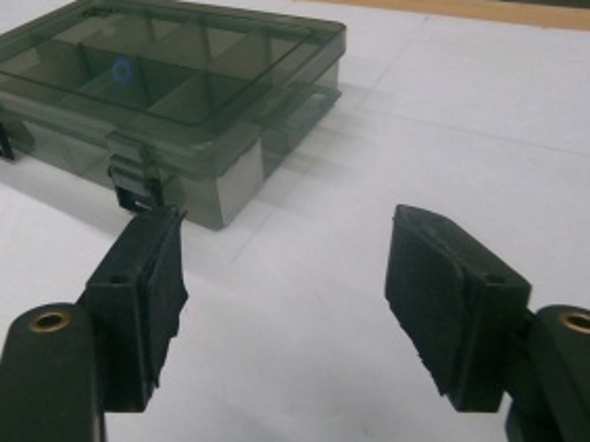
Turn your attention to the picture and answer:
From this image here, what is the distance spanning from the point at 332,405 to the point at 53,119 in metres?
0.177

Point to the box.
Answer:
(153, 94)

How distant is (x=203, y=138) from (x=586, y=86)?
9.40 inches

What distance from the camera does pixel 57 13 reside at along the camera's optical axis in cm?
29.2

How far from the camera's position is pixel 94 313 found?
70mm

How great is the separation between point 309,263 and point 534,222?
10.0cm

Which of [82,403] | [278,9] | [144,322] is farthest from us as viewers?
[278,9]

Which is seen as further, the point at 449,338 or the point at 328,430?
the point at 328,430

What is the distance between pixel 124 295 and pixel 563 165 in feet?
0.755

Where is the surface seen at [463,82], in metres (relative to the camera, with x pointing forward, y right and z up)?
(0.295, 0.104, 0.086)

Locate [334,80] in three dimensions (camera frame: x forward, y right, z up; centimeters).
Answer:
(26.1, 2.2, 7.9)

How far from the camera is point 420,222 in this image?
0.096m

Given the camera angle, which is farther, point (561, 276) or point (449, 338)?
point (561, 276)

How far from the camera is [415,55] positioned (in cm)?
32.4

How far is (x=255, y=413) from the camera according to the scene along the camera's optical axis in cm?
14.6

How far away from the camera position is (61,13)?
292mm

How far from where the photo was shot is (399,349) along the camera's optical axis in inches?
6.40

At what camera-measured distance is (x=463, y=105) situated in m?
0.276
